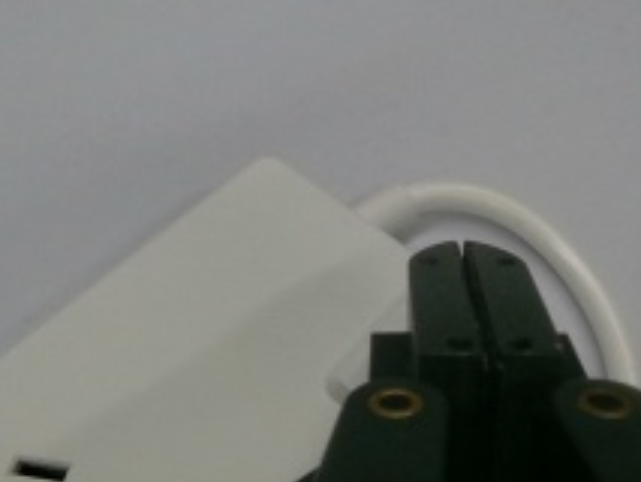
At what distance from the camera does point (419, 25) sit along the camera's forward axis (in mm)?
208

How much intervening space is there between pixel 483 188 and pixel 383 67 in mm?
51

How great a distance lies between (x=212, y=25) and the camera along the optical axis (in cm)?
20.1

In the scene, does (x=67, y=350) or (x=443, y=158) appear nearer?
(x=67, y=350)

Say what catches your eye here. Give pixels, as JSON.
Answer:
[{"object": "cord", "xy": [540, 239]}]

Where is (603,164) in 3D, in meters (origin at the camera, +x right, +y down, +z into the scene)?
(0.080, -0.022, 0.177)

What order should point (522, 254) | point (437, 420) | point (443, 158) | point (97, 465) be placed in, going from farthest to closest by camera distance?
point (443, 158), point (522, 254), point (97, 465), point (437, 420)

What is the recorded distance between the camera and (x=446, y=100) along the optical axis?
0.19 m

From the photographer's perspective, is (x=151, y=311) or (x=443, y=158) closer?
(x=151, y=311)

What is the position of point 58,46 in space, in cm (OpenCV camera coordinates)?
(-7.2, -5.4, 19.2)

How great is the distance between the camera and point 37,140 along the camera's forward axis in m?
0.17

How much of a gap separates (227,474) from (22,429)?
0.104ft

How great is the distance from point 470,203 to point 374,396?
0.09 metres

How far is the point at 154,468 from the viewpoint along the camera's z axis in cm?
10.0

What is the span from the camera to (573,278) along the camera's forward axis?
5.82 inches

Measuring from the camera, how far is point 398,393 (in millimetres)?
73

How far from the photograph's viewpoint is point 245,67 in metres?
0.19

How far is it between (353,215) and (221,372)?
0.04 m
